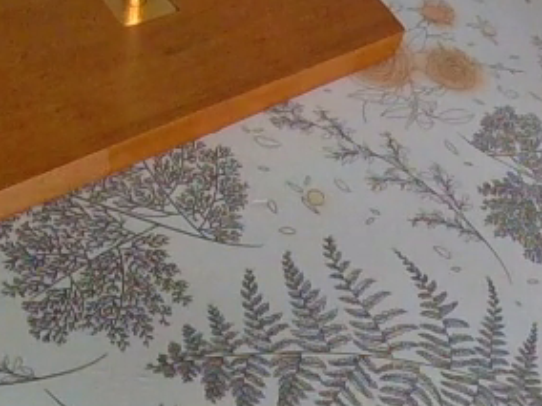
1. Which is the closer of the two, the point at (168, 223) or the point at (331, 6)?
The point at (168, 223)
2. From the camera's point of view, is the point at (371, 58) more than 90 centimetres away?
No
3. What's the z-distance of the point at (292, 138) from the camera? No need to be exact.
Around 33 centimetres
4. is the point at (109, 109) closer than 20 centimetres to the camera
No
